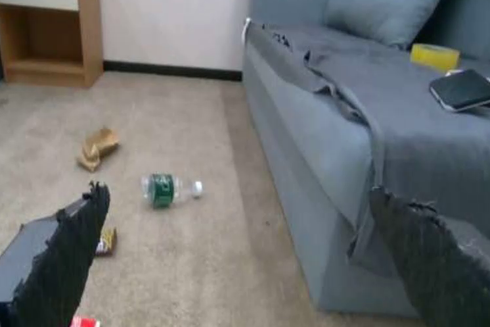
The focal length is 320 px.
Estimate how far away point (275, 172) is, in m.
0.952
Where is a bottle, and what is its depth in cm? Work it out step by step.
Pixel: (163, 189)
Endpoints: (142, 191), (202, 191)
Apparent size = 202 - 142 = 60 px
True size: about 17.0 cm
Depth = focal length * true size / apparent size = 320 * 17.0 / 60 = 90.7 cm
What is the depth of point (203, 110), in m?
1.485
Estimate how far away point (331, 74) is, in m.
0.673
